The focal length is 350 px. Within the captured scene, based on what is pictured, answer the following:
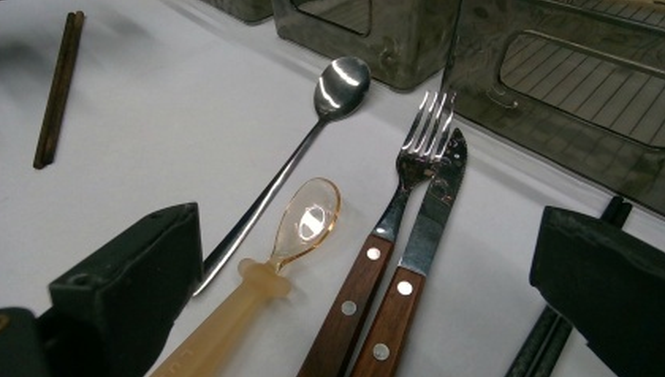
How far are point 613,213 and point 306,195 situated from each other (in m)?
0.15

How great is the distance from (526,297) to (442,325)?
0.127ft

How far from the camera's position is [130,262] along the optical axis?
0.06 metres

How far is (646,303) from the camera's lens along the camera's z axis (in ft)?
0.20

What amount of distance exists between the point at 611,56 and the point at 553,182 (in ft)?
0.21

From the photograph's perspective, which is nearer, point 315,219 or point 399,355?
point 399,355

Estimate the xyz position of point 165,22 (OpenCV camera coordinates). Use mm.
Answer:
(-172, -171, 352)

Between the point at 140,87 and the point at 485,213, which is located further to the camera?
the point at 140,87

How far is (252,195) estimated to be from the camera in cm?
18.9

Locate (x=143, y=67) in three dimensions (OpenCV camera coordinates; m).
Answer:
(-0.163, -0.104, 0.294)

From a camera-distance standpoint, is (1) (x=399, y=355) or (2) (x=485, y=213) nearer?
(1) (x=399, y=355)

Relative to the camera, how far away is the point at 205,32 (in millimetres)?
330

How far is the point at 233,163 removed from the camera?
0.676 ft

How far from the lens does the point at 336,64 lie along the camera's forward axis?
0.23 metres

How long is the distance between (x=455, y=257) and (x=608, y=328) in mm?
90

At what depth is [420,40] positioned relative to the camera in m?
0.22

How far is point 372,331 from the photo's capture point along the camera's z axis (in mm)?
130
